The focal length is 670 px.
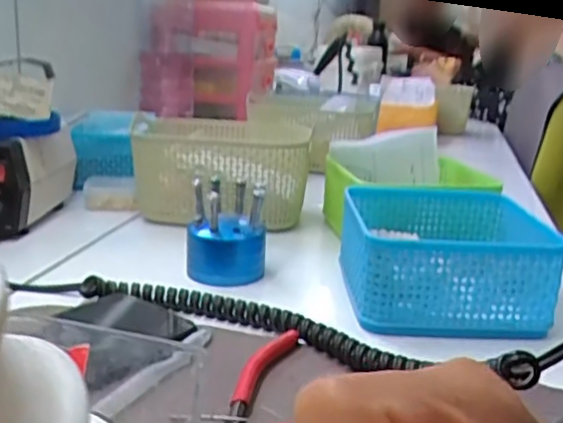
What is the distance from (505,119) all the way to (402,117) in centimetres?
27.3

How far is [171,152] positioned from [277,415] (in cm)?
32.2

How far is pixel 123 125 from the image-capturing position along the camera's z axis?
77.9cm

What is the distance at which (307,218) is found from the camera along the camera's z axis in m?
0.634

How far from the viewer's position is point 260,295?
0.486 metres

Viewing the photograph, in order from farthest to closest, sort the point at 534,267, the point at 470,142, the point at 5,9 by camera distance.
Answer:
the point at 470,142 > the point at 5,9 > the point at 534,267

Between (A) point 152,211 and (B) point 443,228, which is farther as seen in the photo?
(A) point 152,211

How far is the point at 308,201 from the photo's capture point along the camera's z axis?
2.611 ft

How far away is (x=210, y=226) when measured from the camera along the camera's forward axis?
47.1cm

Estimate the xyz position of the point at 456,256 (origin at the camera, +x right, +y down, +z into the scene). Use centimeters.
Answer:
(10.7, 2.8, 40.5)

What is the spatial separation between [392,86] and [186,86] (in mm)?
334

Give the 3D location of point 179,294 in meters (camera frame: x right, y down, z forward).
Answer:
(-0.066, 0.054, 0.432)

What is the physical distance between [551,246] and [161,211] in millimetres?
339

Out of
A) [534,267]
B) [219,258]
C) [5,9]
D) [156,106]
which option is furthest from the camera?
[156,106]

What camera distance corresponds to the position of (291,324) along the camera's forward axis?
0.400 meters

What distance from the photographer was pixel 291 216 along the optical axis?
60.8cm

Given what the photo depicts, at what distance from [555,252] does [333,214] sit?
9.67 inches

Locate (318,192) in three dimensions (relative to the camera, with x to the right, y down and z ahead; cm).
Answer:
(4.4, -2.3, 79.1)

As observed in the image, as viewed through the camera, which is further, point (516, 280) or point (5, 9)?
point (5, 9)

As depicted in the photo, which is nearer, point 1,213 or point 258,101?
point 1,213

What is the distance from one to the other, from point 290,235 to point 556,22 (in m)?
1.639

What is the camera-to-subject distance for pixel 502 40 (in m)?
1.640

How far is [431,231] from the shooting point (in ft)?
1.723
